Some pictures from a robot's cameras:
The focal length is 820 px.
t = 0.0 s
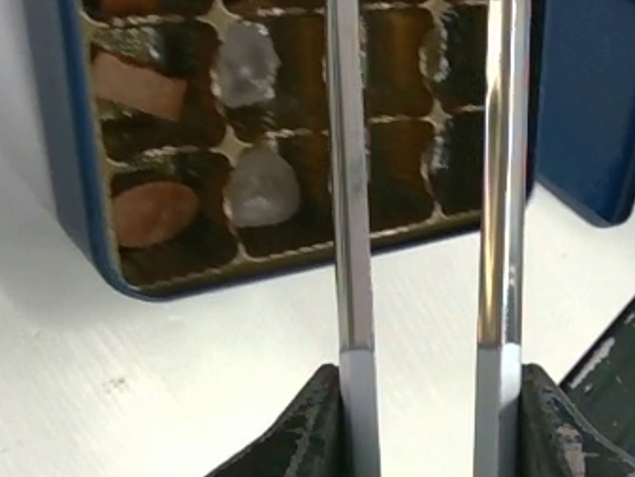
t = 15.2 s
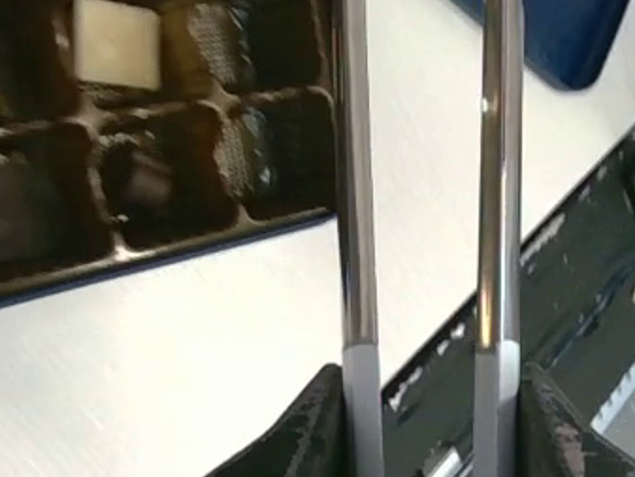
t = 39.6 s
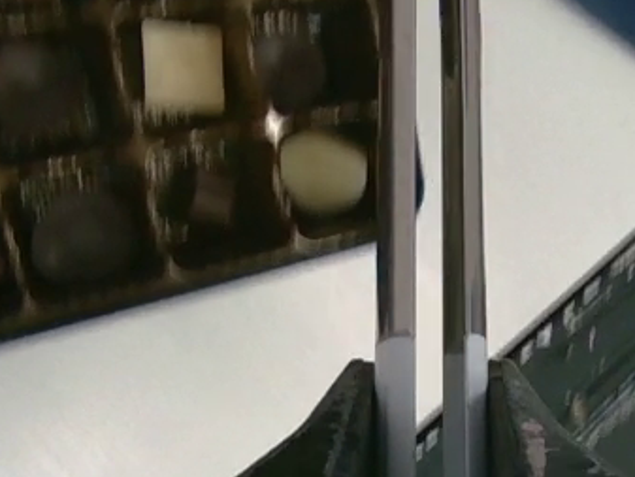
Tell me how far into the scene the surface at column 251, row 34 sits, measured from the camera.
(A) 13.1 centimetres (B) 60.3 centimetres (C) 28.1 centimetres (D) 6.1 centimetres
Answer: C
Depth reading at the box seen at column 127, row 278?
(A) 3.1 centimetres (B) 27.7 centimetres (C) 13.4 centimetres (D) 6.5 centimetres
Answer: B
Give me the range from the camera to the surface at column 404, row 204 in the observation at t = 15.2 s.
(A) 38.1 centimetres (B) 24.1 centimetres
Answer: A
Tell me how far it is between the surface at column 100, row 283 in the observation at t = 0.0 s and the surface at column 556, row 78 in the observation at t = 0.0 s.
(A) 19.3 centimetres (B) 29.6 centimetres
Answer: B
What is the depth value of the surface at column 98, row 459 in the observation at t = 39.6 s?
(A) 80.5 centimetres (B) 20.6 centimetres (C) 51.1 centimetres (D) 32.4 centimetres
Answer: D
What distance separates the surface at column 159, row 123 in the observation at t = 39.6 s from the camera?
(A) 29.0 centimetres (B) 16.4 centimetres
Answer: A
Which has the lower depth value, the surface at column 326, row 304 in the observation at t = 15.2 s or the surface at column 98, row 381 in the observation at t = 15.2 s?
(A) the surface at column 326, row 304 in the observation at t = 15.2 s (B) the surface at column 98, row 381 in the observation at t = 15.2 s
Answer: B
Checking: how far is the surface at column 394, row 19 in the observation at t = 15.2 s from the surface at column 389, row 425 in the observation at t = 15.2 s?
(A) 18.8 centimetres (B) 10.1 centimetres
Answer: A
